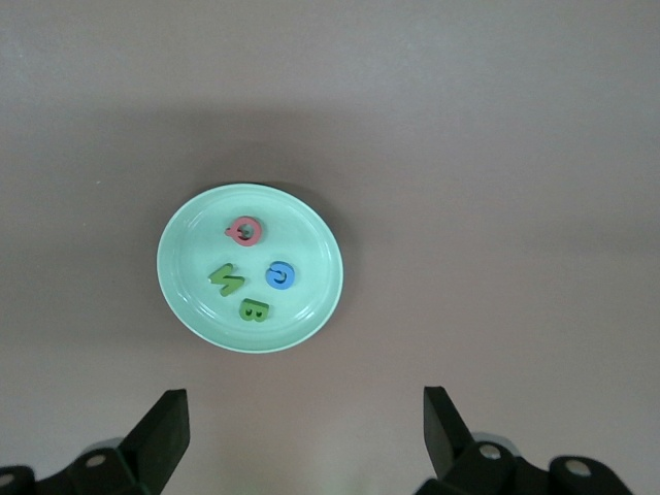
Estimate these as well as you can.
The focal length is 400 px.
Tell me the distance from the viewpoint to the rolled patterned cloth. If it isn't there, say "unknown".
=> unknown
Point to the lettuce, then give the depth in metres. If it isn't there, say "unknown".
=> unknown
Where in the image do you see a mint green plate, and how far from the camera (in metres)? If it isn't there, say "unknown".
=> [186, 293], 0.449 m
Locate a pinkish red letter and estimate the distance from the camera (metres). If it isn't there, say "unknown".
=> [244, 230], 0.432 m
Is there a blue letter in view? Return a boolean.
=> true
